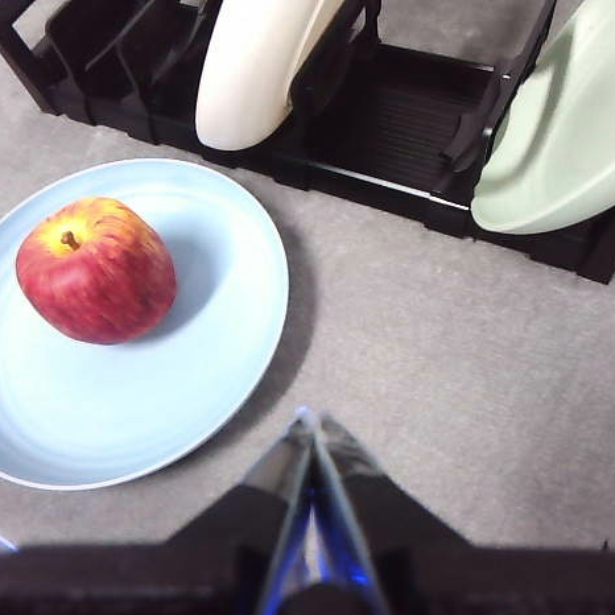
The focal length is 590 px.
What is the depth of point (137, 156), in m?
0.407
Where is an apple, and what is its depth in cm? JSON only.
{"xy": [94, 267], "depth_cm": 27.7}
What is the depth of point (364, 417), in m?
0.298
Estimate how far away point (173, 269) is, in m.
0.320
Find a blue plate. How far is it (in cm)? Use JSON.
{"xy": [49, 409], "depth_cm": 31.9}
